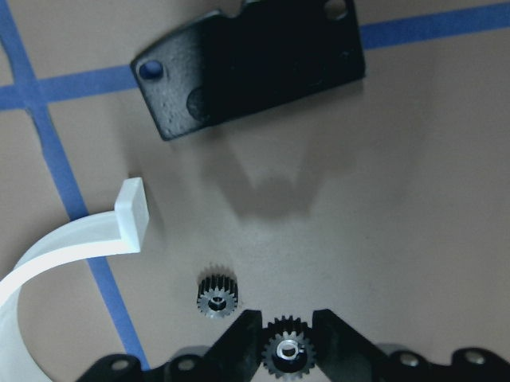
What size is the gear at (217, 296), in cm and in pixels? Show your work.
True size ≈ 2.2 cm
Edge pixels: (217, 274), (217, 317)
Apparent size = 317 - 274 = 43 px
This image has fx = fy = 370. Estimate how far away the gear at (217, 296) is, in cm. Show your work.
Depth = focal length × true size / apparent size = 370 × 2.2 / 43 = 18.9 cm
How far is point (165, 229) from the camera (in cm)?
18.4
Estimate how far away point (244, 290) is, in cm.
20.3
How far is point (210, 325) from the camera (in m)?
0.21
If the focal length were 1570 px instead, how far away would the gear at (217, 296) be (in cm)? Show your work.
Depth = focal length × true size / apparent size = 1570 × 2.2 / 43 = 80.3 cm
